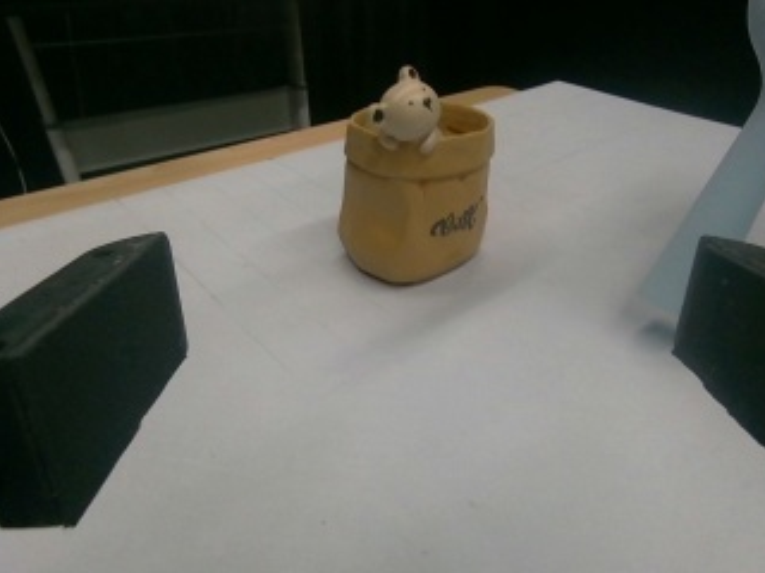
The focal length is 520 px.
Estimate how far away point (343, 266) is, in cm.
29.4
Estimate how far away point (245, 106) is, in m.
1.738
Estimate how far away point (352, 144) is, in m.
0.252
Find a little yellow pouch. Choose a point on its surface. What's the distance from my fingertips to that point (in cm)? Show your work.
Where the fingertips would meet: pixel (427, 264), depth ≈ 10.8 cm
Little yellow pouch: pixel (414, 201), depth ≈ 25.0 cm
Ahead = object depth − fingertip depth = 25.0 − 10.8 = 14.2 cm
Right of the fingertips ≈ 0.0 cm
Down from the fingertips ≈ -3.7 cm
Distance = √(ahead² + right² + down²) = √(14.2² + 0.0² + (-3.7)²) = 14.7 cm
